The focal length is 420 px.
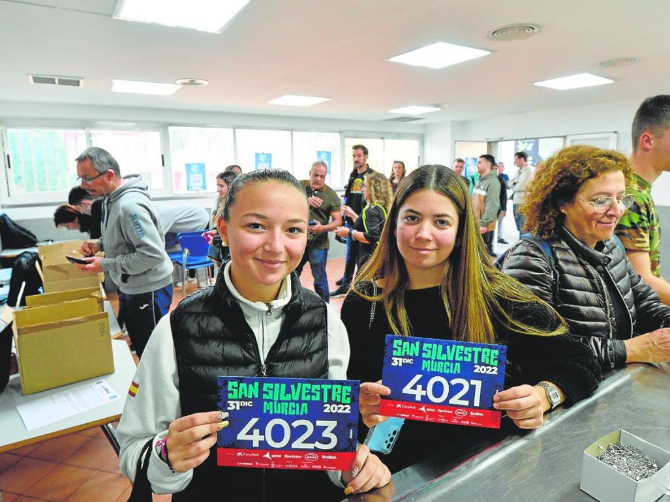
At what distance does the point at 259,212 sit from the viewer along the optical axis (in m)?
0.97

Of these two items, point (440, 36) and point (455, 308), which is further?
point (440, 36)

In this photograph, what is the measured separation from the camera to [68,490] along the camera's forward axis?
86.2 inches

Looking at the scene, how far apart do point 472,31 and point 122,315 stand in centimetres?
328

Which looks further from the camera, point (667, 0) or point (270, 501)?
point (667, 0)

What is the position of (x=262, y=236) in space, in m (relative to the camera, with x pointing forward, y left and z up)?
(0.97, 0.17, 0.03)

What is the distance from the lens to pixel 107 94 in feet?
18.1

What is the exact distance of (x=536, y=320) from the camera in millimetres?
1176

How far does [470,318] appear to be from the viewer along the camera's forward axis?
1163 millimetres

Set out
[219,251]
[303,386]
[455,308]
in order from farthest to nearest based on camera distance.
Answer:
[219,251] → [455,308] → [303,386]

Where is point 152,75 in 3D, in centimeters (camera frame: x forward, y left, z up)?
(436, 193, 185)

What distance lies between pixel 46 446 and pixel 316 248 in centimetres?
282

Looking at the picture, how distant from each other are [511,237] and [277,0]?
7.97 m

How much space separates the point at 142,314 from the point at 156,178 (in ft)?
17.6

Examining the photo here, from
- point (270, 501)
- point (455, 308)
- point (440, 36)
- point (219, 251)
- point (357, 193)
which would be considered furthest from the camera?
point (357, 193)

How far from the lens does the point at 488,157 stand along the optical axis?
22.4ft

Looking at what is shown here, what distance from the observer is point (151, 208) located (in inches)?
103

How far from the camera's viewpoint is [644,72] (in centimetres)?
470

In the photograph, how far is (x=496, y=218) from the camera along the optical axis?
6421mm

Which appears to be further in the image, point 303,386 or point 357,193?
point 357,193

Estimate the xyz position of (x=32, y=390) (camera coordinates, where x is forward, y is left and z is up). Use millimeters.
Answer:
(1737, 1274, -589)

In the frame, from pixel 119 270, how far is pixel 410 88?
4260 millimetres

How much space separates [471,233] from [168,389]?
906mm
